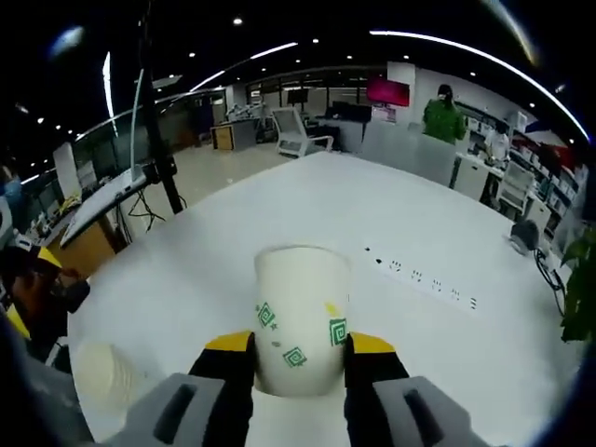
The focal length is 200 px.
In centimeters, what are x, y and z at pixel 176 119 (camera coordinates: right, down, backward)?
(-360.5, -348.7, -414.0)

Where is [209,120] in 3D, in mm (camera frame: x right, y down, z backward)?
(-2764, -3653, -4833)

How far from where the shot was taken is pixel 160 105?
3.57 m

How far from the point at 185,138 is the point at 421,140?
20.165 ft

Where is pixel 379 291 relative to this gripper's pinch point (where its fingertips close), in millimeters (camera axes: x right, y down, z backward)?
(111, 26, -144)

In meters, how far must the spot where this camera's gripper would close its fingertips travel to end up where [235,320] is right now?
0.16

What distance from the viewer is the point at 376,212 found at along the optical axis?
447mm

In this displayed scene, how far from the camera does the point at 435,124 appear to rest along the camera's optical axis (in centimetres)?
129.4

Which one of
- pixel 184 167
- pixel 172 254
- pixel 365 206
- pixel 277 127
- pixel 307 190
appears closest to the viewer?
pixel 172 254

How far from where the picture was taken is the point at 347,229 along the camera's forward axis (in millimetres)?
397

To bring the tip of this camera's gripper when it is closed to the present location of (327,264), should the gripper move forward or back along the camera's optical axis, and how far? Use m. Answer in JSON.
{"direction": "back", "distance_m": 0.028}

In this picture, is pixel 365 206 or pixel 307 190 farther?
pixel 307 190

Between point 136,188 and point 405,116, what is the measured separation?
4542mm

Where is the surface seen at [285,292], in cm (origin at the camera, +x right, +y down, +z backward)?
(-0.6, 2.6, -9.1)

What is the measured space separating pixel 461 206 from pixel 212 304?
75.7 centimetres

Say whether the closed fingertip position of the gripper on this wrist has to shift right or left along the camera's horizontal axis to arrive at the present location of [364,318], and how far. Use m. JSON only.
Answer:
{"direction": "right", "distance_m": 0.077}

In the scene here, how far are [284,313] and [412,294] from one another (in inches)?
10.12

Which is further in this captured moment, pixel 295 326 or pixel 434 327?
pixel 434 327

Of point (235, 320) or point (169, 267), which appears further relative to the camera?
point (169, 267)

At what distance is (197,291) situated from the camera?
10.96 inches

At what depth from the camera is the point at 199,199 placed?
221.0cm

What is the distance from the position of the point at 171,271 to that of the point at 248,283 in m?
0.16

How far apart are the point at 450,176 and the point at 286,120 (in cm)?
155.9

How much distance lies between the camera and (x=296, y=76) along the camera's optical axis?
4000 mm

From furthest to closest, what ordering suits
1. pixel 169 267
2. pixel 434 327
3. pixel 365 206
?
pixel 365 206 → pixel 169 267 → pixel 434 327

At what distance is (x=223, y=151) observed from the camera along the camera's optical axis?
4.34 meters

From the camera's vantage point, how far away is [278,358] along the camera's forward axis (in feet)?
0.26
